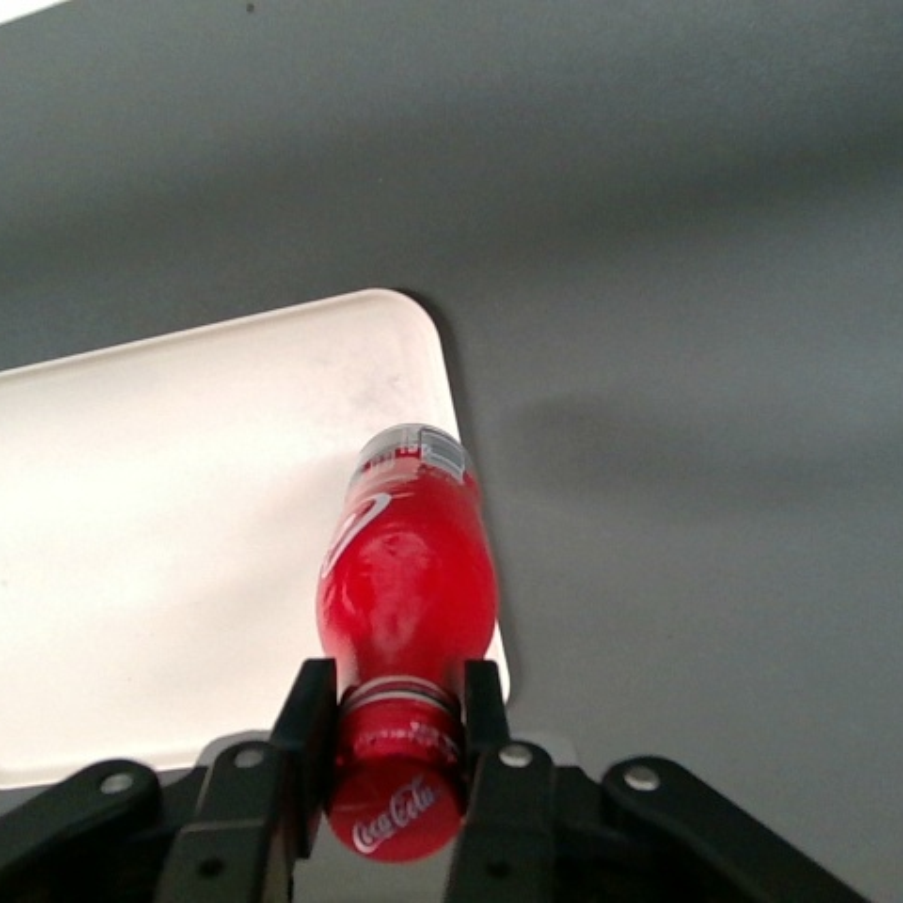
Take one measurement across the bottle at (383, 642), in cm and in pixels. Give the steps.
Real size ≈ 4.1 cm
Edge pixels: (322, 642), (488, 642)
Size in pixels = 488 − 322 = 166 px
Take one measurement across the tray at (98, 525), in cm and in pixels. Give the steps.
Real size ≈ 24.9 cm
Edge pixels: (129, 345), (215, 736)
Size in pixels = √((215 − 129)² + (736 − 345)²) = 400 px
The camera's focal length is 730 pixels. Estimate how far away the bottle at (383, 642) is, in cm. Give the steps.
Distance = focal length × real size ÷ size in pixels = 730 × 4.1 ÷ 166 = 18.0 cm
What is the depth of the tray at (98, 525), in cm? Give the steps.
Distance = focal length × real size ÷ size in pixels = 730 × 24.9 ÷ 400 = 45.4 cm
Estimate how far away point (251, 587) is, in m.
0.437
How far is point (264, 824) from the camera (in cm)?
9.4
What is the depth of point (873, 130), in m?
0.356
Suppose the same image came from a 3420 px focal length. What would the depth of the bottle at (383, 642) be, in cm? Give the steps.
Distance = focal length × real size ÷ size in pixels = 3420 × 4.1 ÷ 166 = 84.5 cm
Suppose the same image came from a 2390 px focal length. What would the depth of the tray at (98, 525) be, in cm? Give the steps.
Distance = focal length × real size ÷ size in pixels = 2390 × 24.9 ÷ 400 = 148.8 cm
